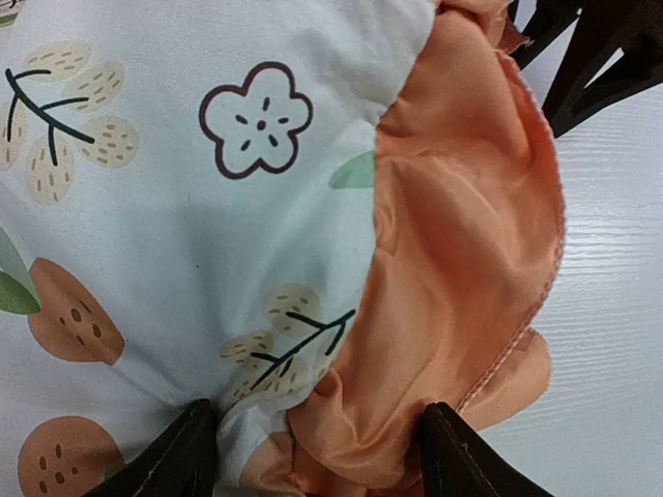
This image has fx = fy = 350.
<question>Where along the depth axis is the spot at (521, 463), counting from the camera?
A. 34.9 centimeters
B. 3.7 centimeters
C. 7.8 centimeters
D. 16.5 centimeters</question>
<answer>D.</answer>
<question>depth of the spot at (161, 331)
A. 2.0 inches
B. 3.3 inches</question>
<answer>B.</answer>
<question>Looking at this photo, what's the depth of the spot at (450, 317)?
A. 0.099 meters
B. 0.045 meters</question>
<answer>A.</answer>
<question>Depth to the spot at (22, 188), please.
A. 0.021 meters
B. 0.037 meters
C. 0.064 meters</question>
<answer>C.</answer>
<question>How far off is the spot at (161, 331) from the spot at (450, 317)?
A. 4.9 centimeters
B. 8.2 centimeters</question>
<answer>B.</answer>
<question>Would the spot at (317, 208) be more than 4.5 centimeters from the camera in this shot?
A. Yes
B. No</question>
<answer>A.</answer>
